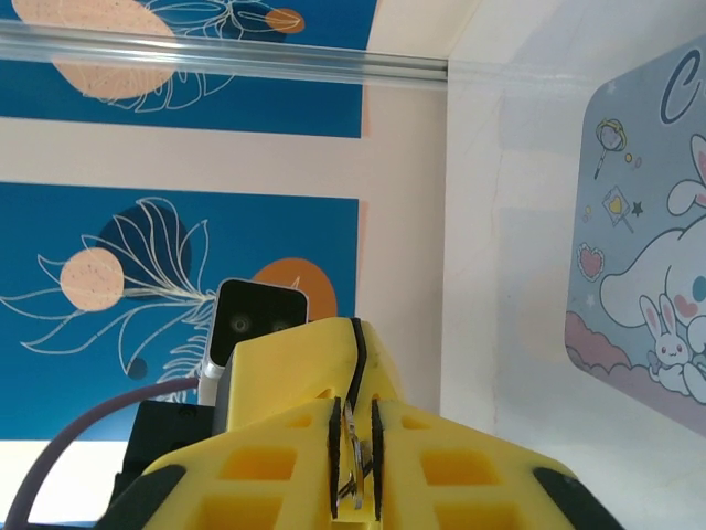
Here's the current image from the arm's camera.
In the gripper frame, how far must I translate up or down so I'm aligned with the key located at (x=357, y=475)?
0.016 metres down

